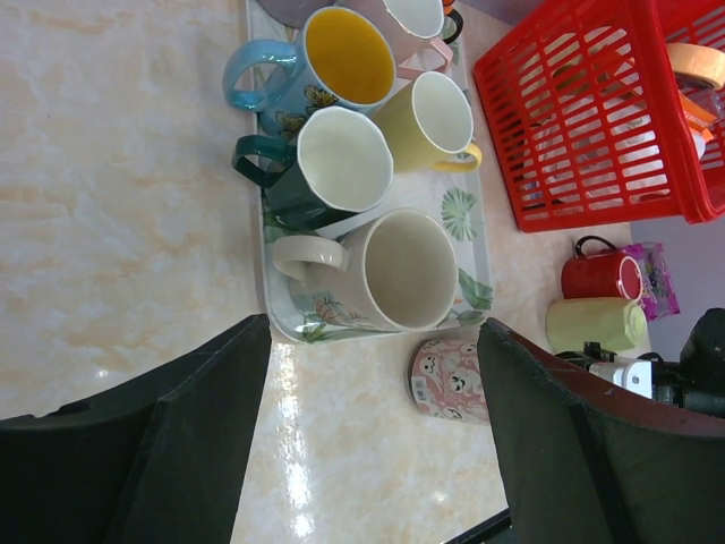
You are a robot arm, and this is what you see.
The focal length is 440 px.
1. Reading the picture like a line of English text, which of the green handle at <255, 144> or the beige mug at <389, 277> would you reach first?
The green handle.
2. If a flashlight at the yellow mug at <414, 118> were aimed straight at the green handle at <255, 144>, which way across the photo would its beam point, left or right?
Left.
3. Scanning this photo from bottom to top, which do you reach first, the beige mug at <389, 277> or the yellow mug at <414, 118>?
The beige mug.
